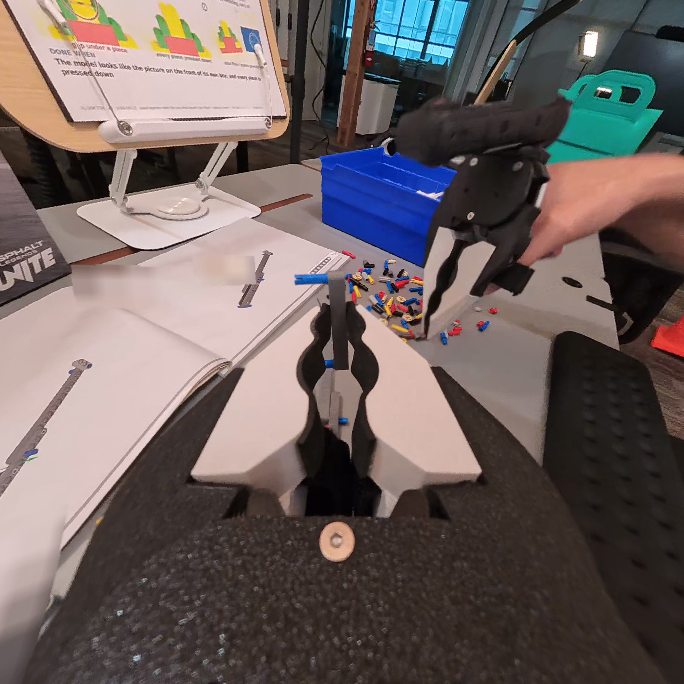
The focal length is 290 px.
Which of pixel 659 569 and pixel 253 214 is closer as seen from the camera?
pixel 659 569

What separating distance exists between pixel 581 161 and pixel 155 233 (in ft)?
1.584

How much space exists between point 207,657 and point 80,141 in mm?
395

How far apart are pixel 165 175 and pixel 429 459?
8.564 feet

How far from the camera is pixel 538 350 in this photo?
0.357 m

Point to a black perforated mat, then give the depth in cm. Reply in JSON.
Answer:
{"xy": [610, 462], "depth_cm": 23.1}

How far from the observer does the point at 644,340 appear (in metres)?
1.719

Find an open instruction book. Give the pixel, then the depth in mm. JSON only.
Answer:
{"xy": [148, 351], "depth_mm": 242}

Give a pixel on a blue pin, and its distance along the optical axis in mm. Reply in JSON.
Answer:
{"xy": [310, 278], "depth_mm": 136}

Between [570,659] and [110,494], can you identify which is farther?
[110,494]

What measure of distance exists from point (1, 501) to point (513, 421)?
1.235 feet

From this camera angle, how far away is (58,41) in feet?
0.800

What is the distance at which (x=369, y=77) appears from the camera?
4.355m

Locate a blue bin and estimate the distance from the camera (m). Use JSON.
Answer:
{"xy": [373, 207], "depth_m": 0.444}

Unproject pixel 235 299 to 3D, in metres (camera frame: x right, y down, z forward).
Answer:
(-0.122, -0.049, 0.327)

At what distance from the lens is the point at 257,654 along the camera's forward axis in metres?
0.038

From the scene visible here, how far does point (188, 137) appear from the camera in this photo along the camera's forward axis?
33.3cm

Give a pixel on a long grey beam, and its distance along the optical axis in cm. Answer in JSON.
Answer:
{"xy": [338, 333], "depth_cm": 14.4}

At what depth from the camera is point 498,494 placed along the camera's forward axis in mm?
61

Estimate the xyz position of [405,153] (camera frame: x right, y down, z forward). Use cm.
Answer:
(4.1, -12.3, 18.7)

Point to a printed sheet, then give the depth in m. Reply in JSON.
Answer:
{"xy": [148, 66], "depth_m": 0.295}

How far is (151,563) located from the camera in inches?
1.94

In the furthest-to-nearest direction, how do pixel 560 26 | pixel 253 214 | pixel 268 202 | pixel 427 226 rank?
pixel 560 26
pixel 268 202
pixel 253 214
pixel 427 226
